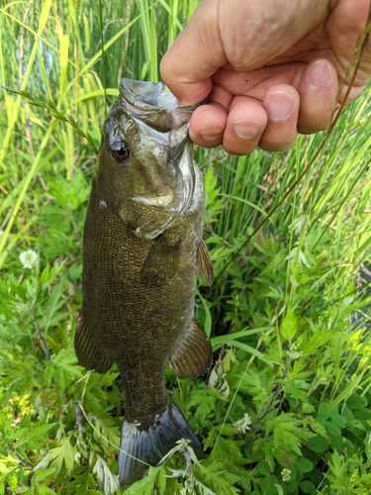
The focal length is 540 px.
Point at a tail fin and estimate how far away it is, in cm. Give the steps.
Pixel: (152, 444)
Opposite edges: (119, 466), (186, 421)
Apparent span = √((186 - 119)² + (466 - 421)²) = 81 px
True span ≈ 4.1 cm
Depth = focal length × true span / apparent span = 540 × 4.1 / 81 = 27.3 cm
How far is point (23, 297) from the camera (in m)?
0.25
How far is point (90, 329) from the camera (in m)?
0.27
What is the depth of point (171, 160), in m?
0.24
